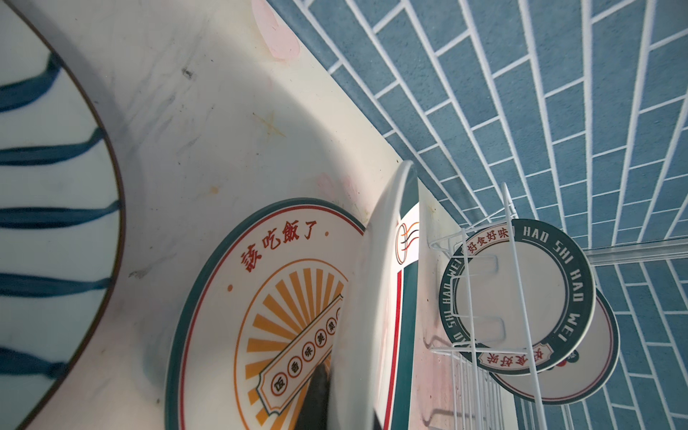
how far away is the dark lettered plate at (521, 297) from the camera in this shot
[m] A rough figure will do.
0.25 m
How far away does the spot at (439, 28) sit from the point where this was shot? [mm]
250 mm
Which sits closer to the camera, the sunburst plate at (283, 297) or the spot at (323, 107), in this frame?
the sunburst plate at (283, 297)
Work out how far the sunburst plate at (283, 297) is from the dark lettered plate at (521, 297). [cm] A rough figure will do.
25 cm
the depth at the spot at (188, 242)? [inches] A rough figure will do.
5 in
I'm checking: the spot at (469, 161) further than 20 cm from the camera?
yes
